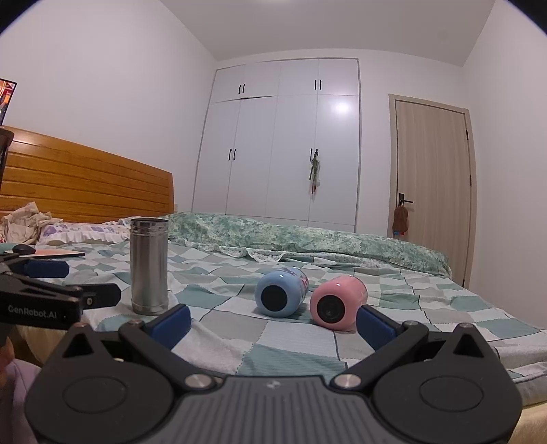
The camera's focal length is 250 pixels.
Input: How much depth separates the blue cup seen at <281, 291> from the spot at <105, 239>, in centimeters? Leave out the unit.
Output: 65.5
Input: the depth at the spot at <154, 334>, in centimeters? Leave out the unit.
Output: 9.3
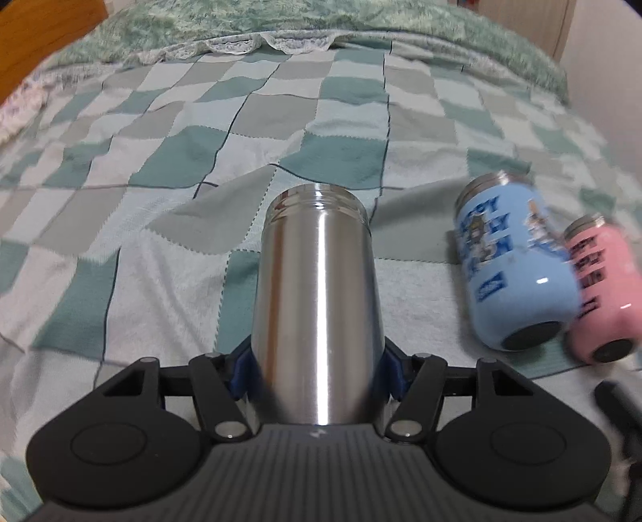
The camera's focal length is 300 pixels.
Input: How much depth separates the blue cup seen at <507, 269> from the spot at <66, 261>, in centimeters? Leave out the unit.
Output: 5.9
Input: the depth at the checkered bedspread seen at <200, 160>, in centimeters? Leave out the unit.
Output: 29.2
